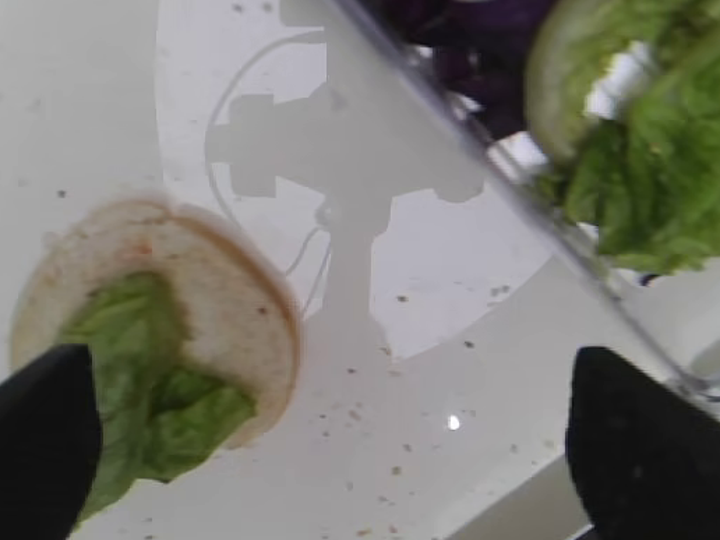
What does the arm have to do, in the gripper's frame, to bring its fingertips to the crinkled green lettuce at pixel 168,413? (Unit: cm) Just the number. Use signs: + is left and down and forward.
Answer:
(5.0, 6.0, 7.2)
